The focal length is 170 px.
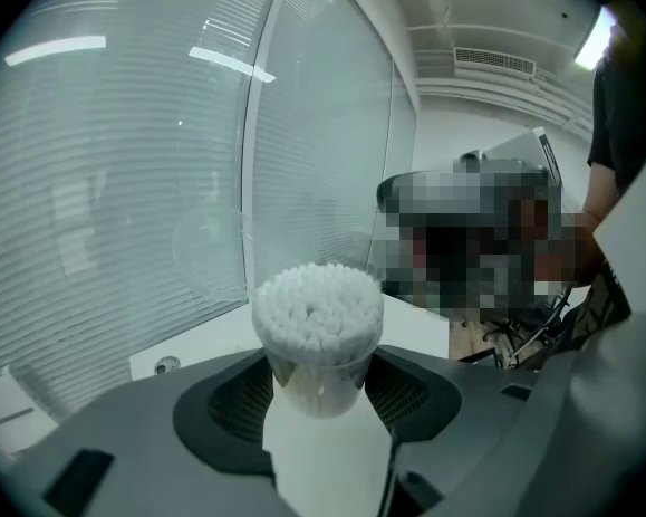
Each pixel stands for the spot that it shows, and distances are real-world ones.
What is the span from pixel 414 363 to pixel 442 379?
1.4cm

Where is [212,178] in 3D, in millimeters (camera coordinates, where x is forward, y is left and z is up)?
(344, 266, 200)

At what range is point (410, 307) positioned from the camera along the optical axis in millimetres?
582

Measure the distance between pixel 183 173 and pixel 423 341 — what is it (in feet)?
2.47

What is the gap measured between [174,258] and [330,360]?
443mm

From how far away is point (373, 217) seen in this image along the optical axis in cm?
122.3

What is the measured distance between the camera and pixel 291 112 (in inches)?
17.65

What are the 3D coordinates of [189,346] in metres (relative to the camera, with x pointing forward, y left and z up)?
(0.316, 0.331, -0.217)

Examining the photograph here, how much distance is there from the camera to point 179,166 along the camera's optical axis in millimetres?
272

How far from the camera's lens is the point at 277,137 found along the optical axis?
0.45m

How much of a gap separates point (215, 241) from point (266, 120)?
1.237ft

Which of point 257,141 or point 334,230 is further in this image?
point 334,230

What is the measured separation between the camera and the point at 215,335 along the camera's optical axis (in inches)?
14.56

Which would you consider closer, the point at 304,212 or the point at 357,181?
the point at 304,212

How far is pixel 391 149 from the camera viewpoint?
117.3cm

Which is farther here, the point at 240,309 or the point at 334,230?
the point at 334,230

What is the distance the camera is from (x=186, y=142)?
26.5 centimetres

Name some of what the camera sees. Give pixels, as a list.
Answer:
- clear cotton swab container (316, 346)
